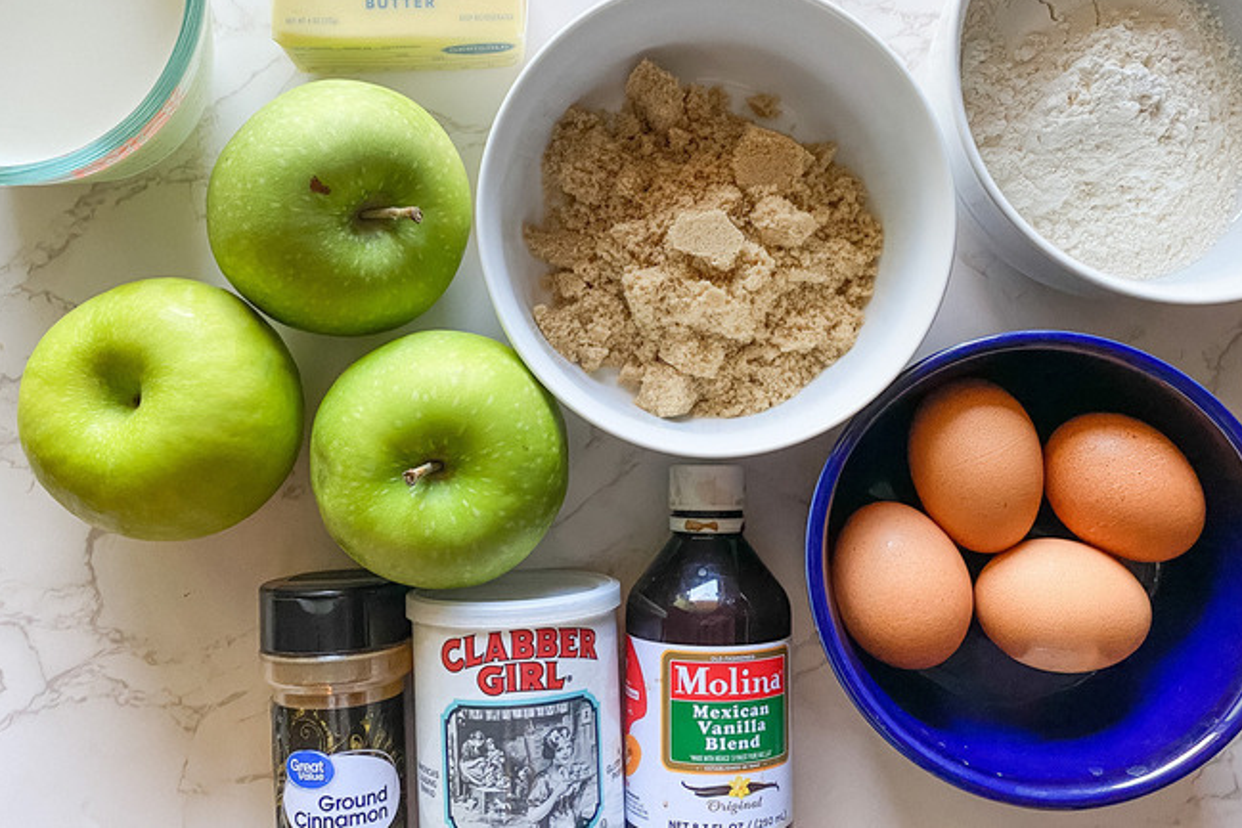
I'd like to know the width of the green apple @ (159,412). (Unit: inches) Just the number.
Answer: 3.4
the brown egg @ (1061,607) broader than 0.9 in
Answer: Yep.
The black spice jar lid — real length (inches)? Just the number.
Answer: 1.8
